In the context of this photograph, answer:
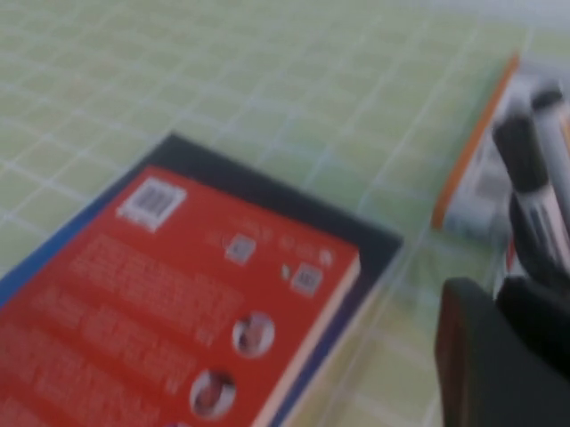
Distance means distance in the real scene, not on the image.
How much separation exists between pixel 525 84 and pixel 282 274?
27.3 centimetres

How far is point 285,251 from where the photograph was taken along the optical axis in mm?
341

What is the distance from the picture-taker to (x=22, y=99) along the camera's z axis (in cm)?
53.4

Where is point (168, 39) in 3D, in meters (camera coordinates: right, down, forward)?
(-0.115, -0.191, 0.572)

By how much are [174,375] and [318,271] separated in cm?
10.3

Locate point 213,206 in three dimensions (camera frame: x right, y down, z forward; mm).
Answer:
(-45, -9, 374)

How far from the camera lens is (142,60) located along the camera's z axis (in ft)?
1.812

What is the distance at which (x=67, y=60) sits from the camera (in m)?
0.572

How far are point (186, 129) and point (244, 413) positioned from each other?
0.898 ft

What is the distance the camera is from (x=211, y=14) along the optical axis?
0.592m

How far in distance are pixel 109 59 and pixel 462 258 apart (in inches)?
16.11

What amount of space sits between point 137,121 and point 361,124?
19.9 cm

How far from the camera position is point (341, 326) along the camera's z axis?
1.049 feet

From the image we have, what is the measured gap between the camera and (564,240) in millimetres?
235

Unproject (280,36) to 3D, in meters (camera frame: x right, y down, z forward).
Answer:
(0.003, -0.186, 0.546)

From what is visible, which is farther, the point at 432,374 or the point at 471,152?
the point at 471,152

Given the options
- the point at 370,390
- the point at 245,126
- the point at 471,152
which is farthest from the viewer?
the point at 245,126

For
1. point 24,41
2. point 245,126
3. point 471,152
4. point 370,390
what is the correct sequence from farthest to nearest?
point 24,41
point 245,126
point 471,152
point 370,390

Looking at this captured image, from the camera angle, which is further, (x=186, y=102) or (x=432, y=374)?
(x=186, y=102)

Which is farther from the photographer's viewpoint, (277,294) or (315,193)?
(315,193)

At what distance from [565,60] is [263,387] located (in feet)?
1.284

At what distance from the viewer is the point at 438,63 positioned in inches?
19.53

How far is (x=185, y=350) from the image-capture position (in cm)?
30.1
